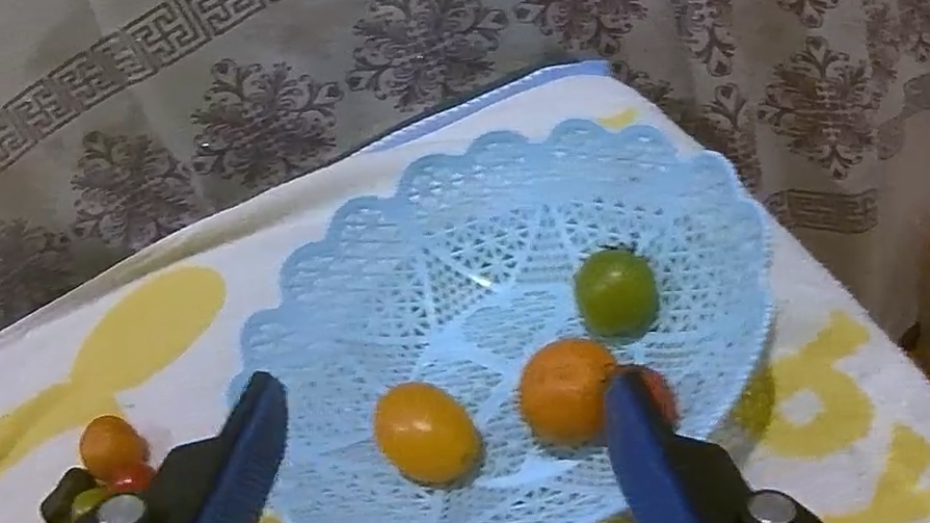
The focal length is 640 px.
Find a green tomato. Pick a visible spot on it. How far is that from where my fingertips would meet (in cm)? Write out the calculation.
Where the fingertips would meet: at (448, 401), depth: about 12.9 cm
Green tomato: at (615, 292), depth: about 23.8 cm
Ahead = object depth - fingertip depth = 23.8 - 12.9 = 10.9 cm
Right of the fingertips: about 6.5 cm
Down from the fingertips: about -1.1 cm
Distance = sqrt(ahead^2 + right^2 + down^2) = sqrt(10.9^2 + 6.5^2 + (-1.1)^2) = 12.7 cm
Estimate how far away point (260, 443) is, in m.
0.101
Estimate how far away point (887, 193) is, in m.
0.647
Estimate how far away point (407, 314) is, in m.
0.304
